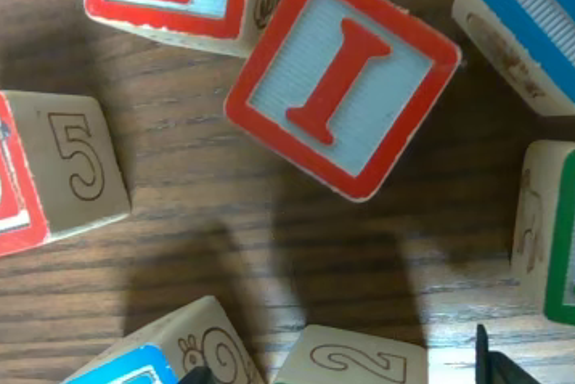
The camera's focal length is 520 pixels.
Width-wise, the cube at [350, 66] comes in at 2.9 cm.
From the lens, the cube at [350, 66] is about 8.4 cm away.
